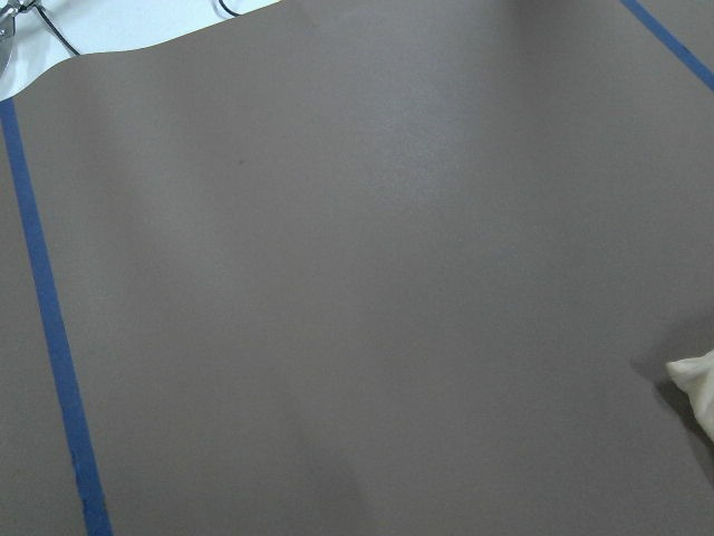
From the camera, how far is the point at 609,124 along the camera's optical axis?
0.991 feet

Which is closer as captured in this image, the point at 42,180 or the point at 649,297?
the point at 649,297

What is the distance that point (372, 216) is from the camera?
28.3cm

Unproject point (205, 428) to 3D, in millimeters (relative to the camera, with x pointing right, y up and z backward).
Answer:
(-70, -72, -238)

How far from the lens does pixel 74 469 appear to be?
233 millimetres

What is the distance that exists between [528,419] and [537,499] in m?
0.033

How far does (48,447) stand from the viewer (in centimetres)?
23.7

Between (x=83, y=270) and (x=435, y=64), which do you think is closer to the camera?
(x=83, y=270)

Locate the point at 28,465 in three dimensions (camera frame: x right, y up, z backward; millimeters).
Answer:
(-149, -88, -234)

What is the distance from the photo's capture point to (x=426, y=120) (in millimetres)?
309

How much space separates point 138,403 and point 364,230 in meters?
0.140

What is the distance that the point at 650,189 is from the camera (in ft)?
0.926

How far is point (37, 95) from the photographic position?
0.331 m

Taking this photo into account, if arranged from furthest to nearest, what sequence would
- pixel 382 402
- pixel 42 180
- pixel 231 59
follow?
pixel 231 59, pixel 42 180, pixel 382 402

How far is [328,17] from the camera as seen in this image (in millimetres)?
351

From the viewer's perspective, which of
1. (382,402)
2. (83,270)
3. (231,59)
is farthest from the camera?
(231,59)

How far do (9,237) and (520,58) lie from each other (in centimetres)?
32.0

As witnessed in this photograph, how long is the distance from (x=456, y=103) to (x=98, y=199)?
217 mm

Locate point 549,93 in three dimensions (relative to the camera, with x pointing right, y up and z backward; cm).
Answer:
(11.6, 10.8, -31.4)

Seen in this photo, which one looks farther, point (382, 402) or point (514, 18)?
point (514, 18)

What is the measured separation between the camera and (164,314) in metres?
0.263

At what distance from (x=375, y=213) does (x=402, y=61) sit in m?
0.114

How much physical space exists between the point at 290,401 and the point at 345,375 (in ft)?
0.092
